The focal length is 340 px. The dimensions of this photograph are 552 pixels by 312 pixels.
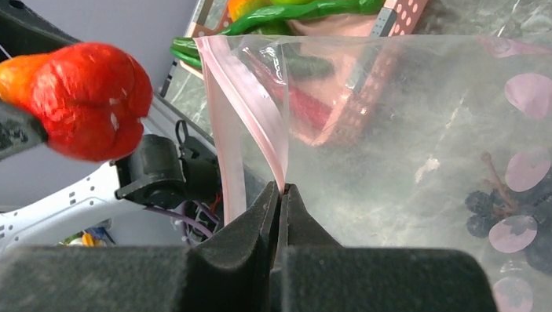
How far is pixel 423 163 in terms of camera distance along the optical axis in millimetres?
332

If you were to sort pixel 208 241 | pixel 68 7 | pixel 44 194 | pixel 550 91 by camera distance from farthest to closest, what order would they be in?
pixel 44 194 > pixel 68 7 > pixel 550 91 > pixel 208 241

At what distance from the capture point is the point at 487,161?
296 millimetres

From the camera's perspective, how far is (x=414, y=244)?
0.34m

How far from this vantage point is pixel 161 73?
723mm

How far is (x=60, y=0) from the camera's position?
1.828ft

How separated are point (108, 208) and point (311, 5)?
350 millimetres

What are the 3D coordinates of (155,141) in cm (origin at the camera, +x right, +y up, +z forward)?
(-15.5, 1.9, 44.6)

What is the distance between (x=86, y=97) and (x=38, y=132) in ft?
0.08

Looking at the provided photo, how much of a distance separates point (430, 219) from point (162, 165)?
31.3 cm

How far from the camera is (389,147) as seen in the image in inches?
13.40

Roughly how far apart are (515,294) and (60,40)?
375 mm

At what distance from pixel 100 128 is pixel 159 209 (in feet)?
1.11

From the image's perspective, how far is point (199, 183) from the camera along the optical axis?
0.49 metres

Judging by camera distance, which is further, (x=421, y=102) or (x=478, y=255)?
(x=421, y=102)

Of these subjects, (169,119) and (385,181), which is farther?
(169,119)

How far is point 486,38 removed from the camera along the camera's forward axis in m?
0.31

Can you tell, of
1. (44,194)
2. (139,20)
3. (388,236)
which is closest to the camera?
(388,236)

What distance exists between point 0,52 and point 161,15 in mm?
499

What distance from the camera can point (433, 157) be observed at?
0.33 meters

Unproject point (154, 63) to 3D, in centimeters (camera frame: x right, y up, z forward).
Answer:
(-24.8, 18.9, 70.4)

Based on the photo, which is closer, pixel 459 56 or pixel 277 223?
pixel 277 223

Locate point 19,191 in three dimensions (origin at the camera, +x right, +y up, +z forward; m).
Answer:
(-0.494, -0.068, 0.680)
